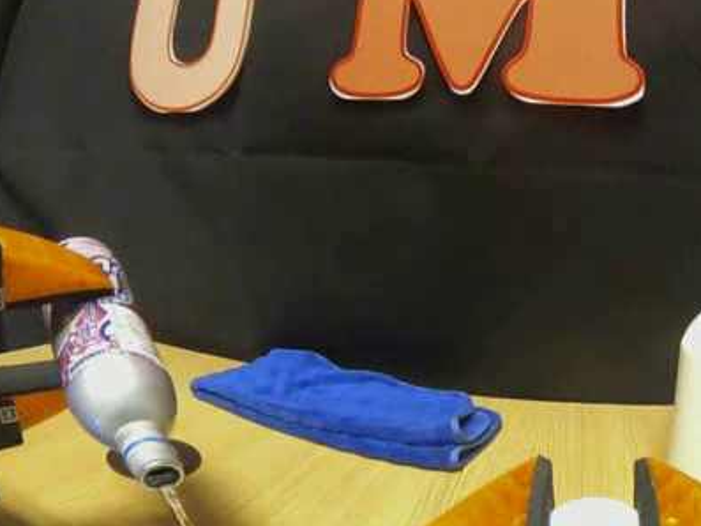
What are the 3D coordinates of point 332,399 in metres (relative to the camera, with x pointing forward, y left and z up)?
(0.605, 0.027, -0.165)

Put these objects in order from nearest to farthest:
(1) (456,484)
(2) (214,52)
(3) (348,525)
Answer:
(3) (348,525)
(1) (456,484)
(2) (214,52)

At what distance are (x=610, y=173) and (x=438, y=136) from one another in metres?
0.190

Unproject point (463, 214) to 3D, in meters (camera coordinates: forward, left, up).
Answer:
(0.599, -0.121, 0.059)

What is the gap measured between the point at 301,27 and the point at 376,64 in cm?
12.1

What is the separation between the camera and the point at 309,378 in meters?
0.670

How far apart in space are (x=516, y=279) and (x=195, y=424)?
40.6 centimetres

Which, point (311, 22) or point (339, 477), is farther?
point (311, 22)

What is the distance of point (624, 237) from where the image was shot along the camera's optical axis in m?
0.522

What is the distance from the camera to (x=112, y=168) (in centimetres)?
82.8

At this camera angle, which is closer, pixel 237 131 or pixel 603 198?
pixel 603 198

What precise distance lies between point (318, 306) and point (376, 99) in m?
0.288

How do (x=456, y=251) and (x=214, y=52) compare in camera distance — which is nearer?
(x=456, y=251)

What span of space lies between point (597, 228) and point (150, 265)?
0.624 m

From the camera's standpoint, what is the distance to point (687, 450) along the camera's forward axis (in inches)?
13.76

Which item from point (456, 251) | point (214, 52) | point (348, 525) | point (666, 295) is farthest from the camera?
point (214, 52)

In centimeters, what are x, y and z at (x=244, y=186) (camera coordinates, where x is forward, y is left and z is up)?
(71.2, 13.9, 10.4)

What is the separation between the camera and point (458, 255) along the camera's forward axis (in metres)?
0.612

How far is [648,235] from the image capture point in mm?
509

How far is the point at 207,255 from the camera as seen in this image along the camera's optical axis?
763 mm

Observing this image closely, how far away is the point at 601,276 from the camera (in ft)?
1.783

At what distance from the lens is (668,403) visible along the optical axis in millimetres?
541

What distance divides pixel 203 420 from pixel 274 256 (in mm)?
244
